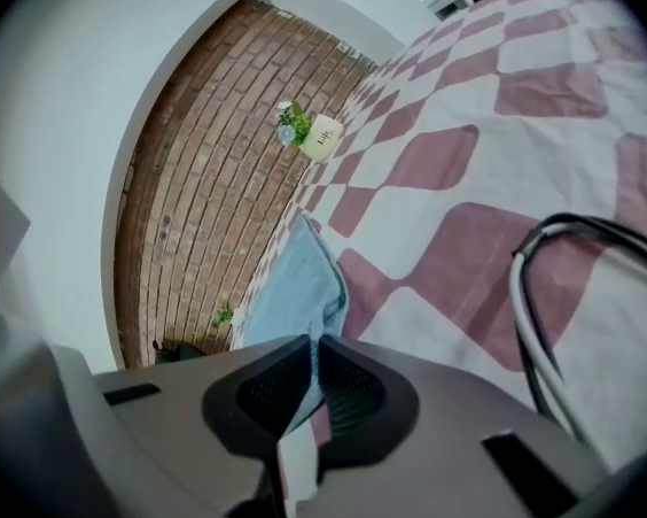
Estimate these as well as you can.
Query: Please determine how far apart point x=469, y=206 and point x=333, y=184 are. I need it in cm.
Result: Around 25.7 centimeters
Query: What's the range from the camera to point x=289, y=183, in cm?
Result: Around 66.0 centimeters
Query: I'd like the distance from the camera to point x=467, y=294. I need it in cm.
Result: Around 7.2 centimeters
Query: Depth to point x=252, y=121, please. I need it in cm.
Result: Around 52.3 centimeters
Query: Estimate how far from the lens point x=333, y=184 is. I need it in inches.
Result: Around 12.1 inches
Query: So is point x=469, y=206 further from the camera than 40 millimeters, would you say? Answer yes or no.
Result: Yes
